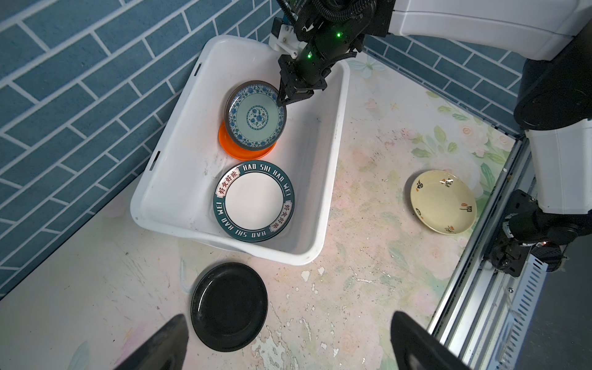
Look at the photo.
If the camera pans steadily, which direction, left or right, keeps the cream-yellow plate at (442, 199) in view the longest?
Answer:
right
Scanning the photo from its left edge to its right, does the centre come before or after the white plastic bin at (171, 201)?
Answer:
after
